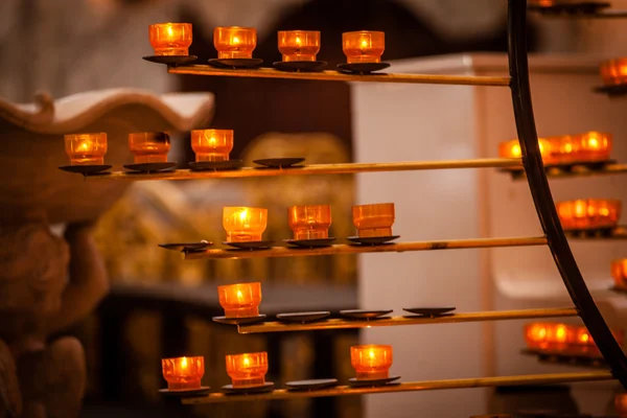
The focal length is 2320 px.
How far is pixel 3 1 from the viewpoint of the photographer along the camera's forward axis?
13.1 metres

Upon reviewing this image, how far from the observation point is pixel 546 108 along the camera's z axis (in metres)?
6.54

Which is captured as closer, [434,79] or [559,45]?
[434,79]

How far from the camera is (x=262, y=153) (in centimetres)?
1062

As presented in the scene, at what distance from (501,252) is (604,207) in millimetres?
1381

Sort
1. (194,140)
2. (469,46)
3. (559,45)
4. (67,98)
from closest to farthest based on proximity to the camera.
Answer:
1. (194,140)
2. (67,98)
3. (559,45)
4. (469,46)

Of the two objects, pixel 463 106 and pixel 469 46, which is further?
pixel 469 46

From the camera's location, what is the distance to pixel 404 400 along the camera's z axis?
6477mm

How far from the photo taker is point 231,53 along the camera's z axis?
13.7 ft

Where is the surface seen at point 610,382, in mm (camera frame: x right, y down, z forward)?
(800, 468, 6234)

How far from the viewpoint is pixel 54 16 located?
13328 millimetres

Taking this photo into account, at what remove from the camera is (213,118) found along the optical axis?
11578 mm

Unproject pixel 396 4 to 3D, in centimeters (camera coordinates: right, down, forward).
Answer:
(39, -95, 1081)

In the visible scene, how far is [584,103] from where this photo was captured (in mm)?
6609

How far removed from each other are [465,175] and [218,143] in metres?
2.23

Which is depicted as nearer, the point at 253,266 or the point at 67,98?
the point at 67,98

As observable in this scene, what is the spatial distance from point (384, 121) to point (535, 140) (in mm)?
2160

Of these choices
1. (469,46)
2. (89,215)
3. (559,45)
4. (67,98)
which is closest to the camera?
(67,98)

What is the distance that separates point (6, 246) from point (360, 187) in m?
1.52

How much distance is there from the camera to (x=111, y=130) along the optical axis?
534 cm

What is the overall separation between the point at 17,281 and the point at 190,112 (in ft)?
1.93

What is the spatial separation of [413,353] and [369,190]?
0.49 meters

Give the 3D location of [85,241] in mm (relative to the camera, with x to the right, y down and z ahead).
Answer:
(-624, 90, 6336)
